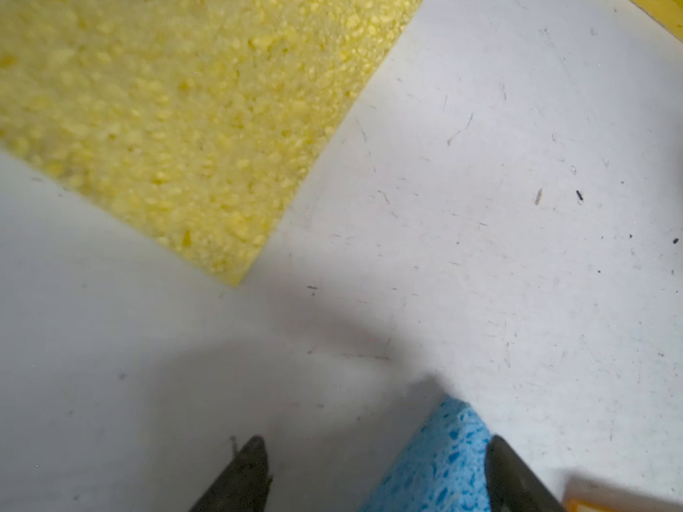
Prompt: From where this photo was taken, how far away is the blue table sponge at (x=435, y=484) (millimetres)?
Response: About 100 mm.

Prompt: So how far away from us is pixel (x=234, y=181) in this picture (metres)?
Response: About 0.093 m.

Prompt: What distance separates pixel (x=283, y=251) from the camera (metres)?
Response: About 0.109 m.

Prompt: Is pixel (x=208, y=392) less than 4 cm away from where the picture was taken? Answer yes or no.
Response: No.

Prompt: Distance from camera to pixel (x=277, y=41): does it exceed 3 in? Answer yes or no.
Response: Yes.

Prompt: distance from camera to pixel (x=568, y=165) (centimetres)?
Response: About 15.1 cm.

